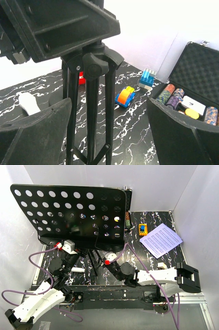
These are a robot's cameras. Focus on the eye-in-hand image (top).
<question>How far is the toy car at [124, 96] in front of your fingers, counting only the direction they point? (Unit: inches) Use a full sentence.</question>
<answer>Projected onto the approach axis, the distance from the fingertips to the toy car at [124, 96] comes to 8.5 inches.</answer>
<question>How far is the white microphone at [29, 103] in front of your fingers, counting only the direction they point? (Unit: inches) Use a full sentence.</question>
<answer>Projected onto the approach axis, the distance from the fingertips to the white microphone at [29, 103] comes to 5.9 inches.</answer>
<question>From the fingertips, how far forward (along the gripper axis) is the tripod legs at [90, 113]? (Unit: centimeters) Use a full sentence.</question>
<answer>The axial distance from the jaws to the tripod legs at [90, 113] is 0.9 centimeters.</answer>
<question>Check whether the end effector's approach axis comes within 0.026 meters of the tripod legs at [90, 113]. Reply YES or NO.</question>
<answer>NO</answer>
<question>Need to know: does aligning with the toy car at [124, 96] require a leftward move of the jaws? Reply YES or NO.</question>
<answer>NO</answer>
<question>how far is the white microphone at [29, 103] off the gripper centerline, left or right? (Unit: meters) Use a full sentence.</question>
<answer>To line the gripper up with the white microphone at [29, 103], it needs to move 0.257 meters left.</answer>
